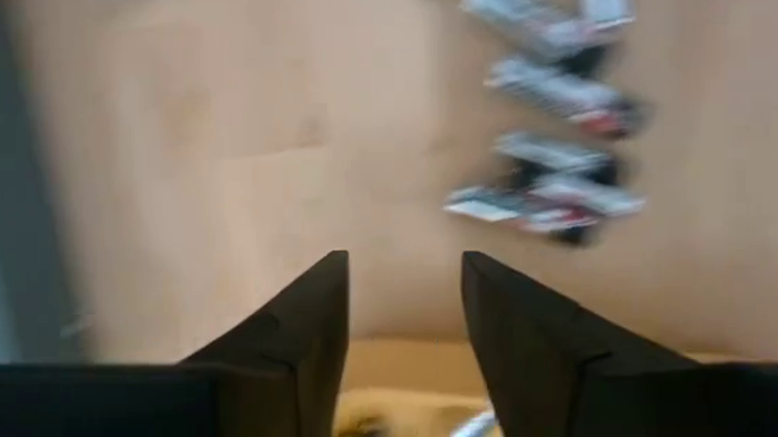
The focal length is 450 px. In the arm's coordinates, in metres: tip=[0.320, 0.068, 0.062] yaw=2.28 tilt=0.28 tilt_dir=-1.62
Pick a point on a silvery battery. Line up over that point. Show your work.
Silvery battery: at (611, 11)
Where the gripper would land: (437, 213)
Error right in the image ~ 0.055 m
Error up in the image ~ 0.070 m
Image right, in the arm's axes = (cos(yaw), sin(yaw)) = (cos(2.28), sin(2.28)) = (-0.651, 0.759)
Image up, in the arm's axes = (-sin(yaw), cos(yaw)) = (-0.759, -0.651)
Move = error right * image right + error up * image up = 0.055 * (-0.651, 0.759) + 0.070 * (-0.759, -0.651) = (-0.089, -0.004) m
Target = tip + move = (0.320, 0.068) + (-0.089, -0.004) = (0.231, 0.064) m
Distance to move = sqrt((-0.089)**2 + (-0.004)**2) = 0.089 m
Lined up to begin with (within 0.02 m)? 0.089 >= 0.02, so no
